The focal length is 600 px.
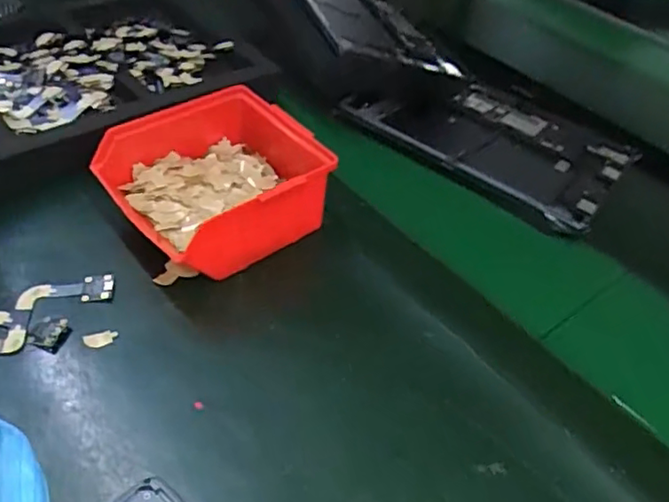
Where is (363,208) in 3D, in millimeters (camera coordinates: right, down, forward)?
(23, -33, 473)

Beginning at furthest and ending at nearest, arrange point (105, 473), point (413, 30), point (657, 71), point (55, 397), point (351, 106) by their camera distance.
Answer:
point (657, 71)
point (413, 30)
point (351, 106)
point (55, 397)
point (105, 473)

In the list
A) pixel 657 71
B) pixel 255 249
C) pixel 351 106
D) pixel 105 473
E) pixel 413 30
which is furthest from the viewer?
pixel 657 71

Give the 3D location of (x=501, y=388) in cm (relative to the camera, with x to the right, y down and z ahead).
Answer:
(10.6, 8.7, 37.8)

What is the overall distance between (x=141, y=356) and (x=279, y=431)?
99 mm

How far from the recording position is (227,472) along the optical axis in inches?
12.65

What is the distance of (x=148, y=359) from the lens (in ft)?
1.200

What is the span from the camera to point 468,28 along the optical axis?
110.1 centimetres

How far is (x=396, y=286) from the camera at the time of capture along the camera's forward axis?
1.374ft

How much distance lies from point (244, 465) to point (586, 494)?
0.624ft

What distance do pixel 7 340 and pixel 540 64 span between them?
3.164ft

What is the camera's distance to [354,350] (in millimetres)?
380

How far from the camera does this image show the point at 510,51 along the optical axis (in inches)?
42.66

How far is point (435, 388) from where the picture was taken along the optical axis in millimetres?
374

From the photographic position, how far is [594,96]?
1.020 m

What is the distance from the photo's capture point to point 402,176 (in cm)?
60.3

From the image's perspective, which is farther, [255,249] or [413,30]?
[413,30]

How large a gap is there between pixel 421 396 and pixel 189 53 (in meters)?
0.403

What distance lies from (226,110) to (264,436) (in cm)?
25.1

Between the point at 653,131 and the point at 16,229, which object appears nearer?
the point at 16,229

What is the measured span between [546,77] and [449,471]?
0.886m

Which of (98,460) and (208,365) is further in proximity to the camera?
(208,365)

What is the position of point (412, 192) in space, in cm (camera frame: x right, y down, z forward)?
(7.9, -6.0, 61.0)
